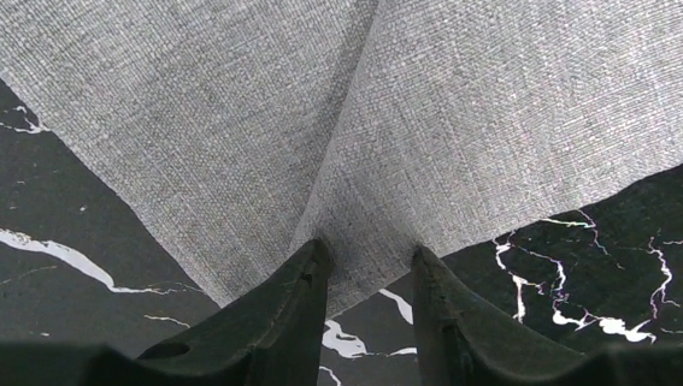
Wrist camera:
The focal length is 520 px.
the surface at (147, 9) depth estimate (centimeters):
11.5
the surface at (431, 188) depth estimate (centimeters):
13.9
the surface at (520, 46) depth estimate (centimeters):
11.9
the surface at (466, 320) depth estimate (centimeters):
8.7
